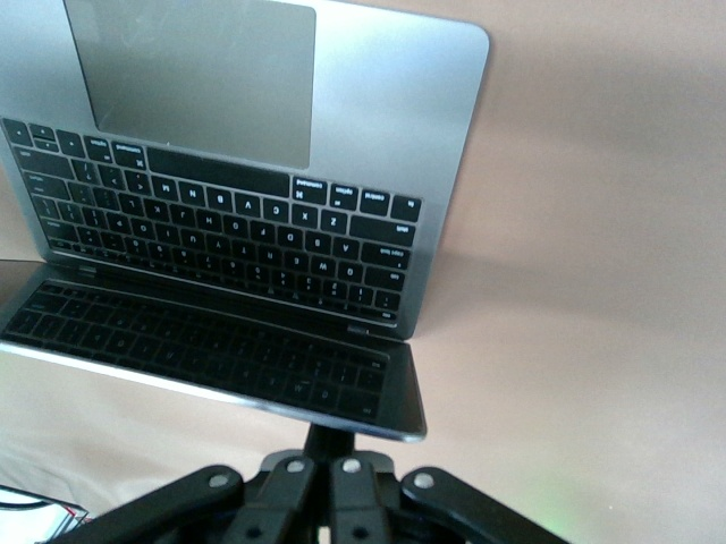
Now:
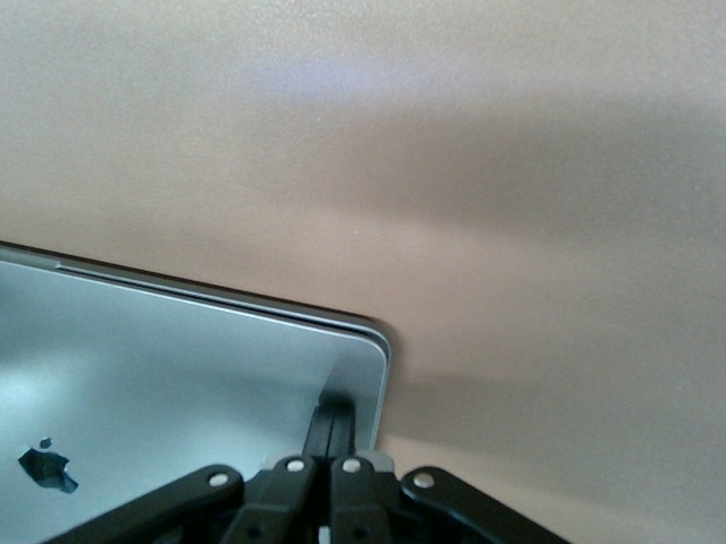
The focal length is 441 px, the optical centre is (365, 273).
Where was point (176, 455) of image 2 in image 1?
[309, 165]
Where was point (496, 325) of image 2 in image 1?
[568, 24]
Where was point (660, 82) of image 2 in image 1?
out of view
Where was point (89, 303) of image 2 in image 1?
[255, 23]
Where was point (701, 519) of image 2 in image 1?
[699, 193]
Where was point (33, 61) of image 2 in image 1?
out of view
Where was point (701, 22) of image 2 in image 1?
out of view
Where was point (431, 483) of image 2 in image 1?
on the gripper
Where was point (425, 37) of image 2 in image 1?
out of view
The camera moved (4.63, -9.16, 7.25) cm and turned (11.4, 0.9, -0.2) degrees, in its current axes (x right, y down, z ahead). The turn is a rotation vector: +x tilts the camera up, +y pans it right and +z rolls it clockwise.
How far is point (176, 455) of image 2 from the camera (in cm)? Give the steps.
Same point in image 1: (309, 165)
Lens distortion: small
Corrected for the turn = (309, 165) rotated by (-11.4, -0.9, 0.2) degrees = (304, 254)
Parallax in y = 254 - 455 = -201 px
Pixels from centre = 254 - 273 = -19 px
Depth = (focal length × move down - pixels from centre × move ahead) / parallax = (441 × (-9.16) - (-19) × 7.25) / (-201) = (-4039.56 - (-137.75)) / (-201) = -3901.81 / (-201) = 19.4 cm
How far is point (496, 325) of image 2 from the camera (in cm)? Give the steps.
Same point in image 1: (568, 24)
Lens distortion: small
Corrected for the turn = (568, 24) rotated by (-11.4, -0.9, 0.2) degrees = (544, 131)
Parallax in y = 131 - 325 = -194 px
Pixels from centre = 131 - 273 = -142 px
Depth = (focal length × move down - pixels from centre × move ahead) / parallax = (441 × (-9.16) - (-142) × 7.25) / (-194) = (-4039.56 - (-1029.5)) / (-194) = -3010.06 / (-194) = 15.5 cm
